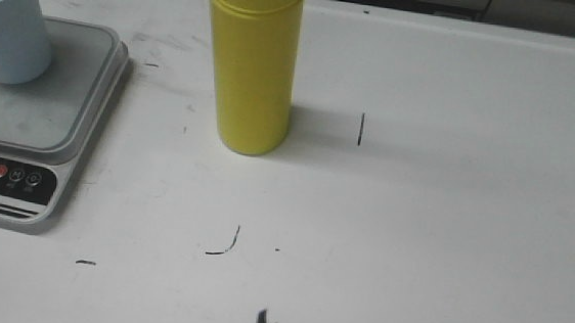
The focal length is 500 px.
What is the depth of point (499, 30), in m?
0.520
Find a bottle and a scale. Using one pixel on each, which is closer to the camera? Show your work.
Bottle: at (255, 33), depth: about 31.4 cm
Scale: at (3, 145), depth: about 39.8 cm
Comparison: 31.4 < 39.8
Answer: bottle
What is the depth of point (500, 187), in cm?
42.9
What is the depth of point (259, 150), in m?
0.435
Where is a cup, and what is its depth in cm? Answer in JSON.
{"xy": [3, 33], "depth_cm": 36.9}
